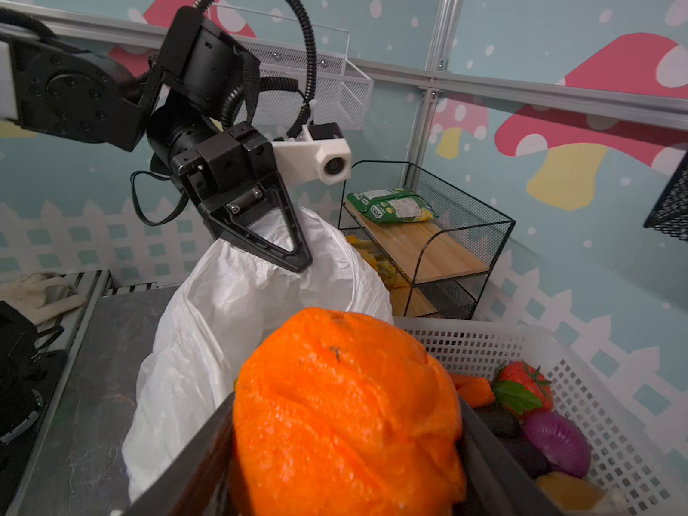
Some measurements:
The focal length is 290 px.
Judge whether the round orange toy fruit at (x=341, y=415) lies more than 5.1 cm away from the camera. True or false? True
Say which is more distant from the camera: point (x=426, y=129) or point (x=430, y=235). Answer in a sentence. Point (x=426, y=129) is the more distant one.
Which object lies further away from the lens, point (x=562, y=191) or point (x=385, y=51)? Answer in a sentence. Point (x=385, y=51) is the farther one.
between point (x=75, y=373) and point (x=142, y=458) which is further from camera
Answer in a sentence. I'd go with point (x=75, y=373).
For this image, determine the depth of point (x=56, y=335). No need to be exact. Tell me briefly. Maybe 46 cm.
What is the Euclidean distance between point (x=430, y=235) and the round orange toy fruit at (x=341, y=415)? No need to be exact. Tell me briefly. Looks like 52 cm.
